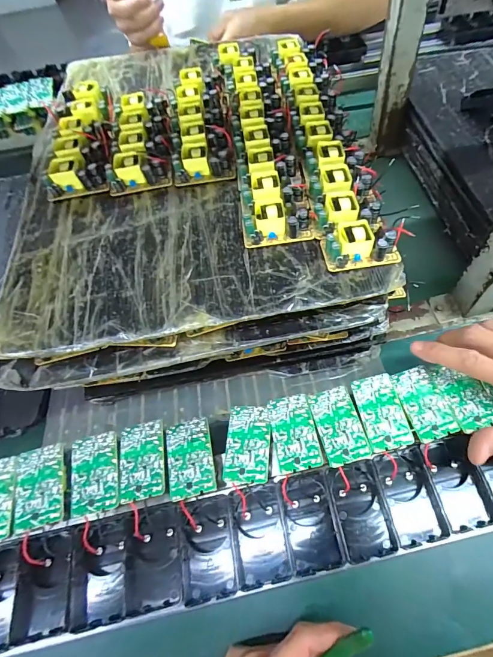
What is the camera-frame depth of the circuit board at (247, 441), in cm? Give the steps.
Opposite edges: (250, 406), (245, 485)
Actual size across the view ≈ 6.9 cm
Size in the image = √((250 − 245)² + (485 − 406)²) = 79 px
Focal length ≈ 340 px
Distance from the camera = focal length × actual size ÷ size in the image = 340 × 6.9 ÷ 79 = 29.7 cm
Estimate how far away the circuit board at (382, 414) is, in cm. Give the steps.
Opposite edges: (367, 377), (396, 449)
Actual size across the view ≈ 6.8 cm
Size in the image = √((396 − 367)² + (449 − 377)²) = 78 px
Distance from the camera = focal length × actual size ÷ size in the image = 340 × 6.8 ÷ 78 = 29.6 cm
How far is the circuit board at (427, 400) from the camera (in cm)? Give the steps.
Opposite edges: (408, 369), (442, 438)
Actual size across the view ≈ 6.8 cm
Size in the image = √((442 − 408)² + (438 − 369)²) = 77 px
Distance from the camera = focal length × actual size ÷ size in the image = 340 × 6.8 ÷ 77 = 30.0 cm
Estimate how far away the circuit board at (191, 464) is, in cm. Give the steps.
Opposite edges: (183, 422), (194, 497)
Actual size across the view ≈ 6.5 cm
Size in the image = √((194 − 183)² + (497 − 422)²) = 76 px
Distance from the camera = focal length × actual size ÷ size in the image = 340 × 6.5 ÷ 76 = 29.1 cm
